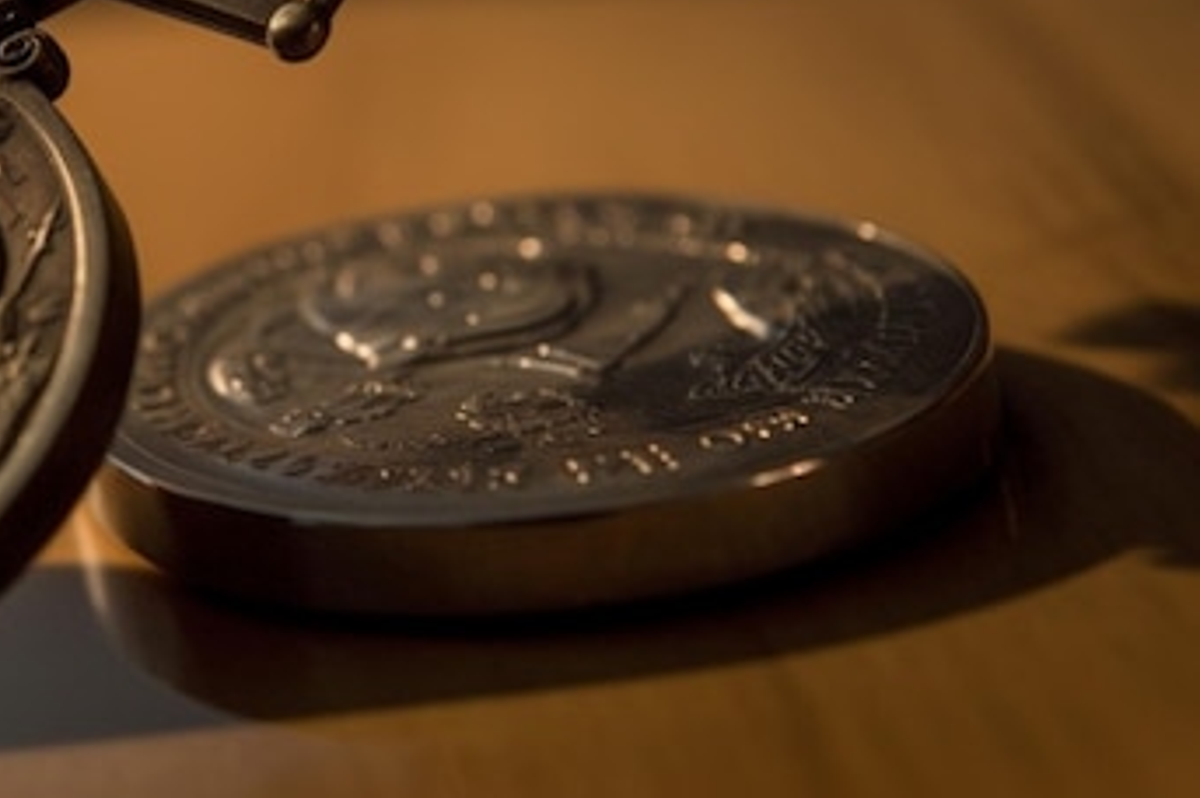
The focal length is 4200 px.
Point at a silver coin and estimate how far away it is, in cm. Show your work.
Location: (544, 407)
Endpoints: (117, 442), (984, 365)
Span in the image = sqrt((984 - 117)^2 + (442 - 365)^2) = 870 px
Real span: about 3.9 cm
Distance from the camera = focal length * real span / span in the image = 4200 * 3.9 / 870 = 18.8 cm
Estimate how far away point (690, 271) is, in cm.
20.5
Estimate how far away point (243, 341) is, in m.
0.20
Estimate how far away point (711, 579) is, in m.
0.18
